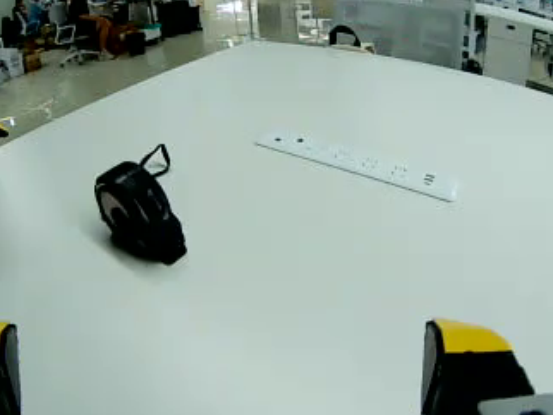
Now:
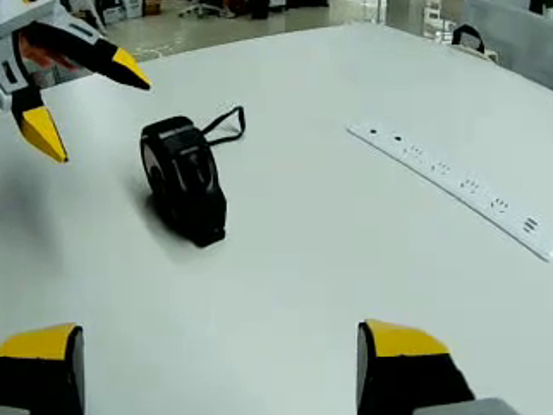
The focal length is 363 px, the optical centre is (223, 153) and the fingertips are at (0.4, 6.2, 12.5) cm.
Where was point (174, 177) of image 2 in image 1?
[137, 213]
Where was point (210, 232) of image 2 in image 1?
[174, 251]
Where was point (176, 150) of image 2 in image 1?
[134, 189]
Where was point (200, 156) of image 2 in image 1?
[154, 190]
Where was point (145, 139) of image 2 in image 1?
[101, 187]
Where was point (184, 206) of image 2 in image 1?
[148, 235]
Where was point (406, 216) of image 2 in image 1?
[324, 200]
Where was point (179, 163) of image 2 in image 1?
[139, 200]
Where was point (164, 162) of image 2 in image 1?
[125, 202]
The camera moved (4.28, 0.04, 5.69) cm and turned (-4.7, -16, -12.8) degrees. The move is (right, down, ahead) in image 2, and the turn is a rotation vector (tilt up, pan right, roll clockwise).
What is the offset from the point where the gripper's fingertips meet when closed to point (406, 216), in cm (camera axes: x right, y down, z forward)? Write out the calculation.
In image 1: (324, 200)
Lens distortion: too large to triangulate
Estimated depth ≈ 30.5 cm
Right of the camera ≈ 17.1 cm
Down from the camera ≈ 5.9 cm
Offset = (right, down, depth) − fingertips = (17.1, 5.9, 30.5) − (0.4, 6.2, 12.5) = (16.7, -0.3, 18.0) cm
If I closed now, would that point be between the fingertips? no
